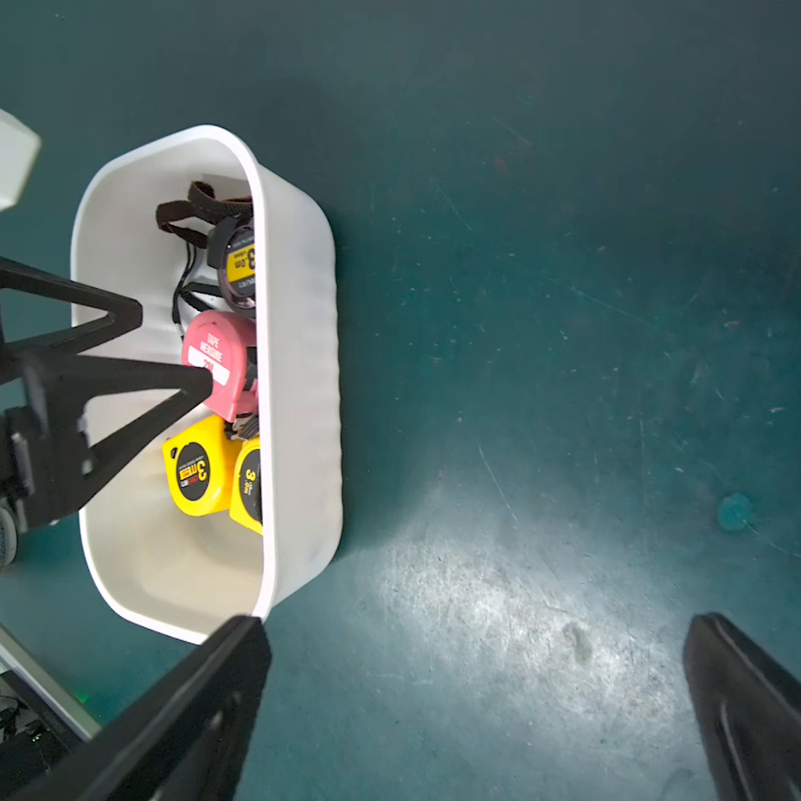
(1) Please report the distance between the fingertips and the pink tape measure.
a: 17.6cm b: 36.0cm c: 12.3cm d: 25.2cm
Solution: d
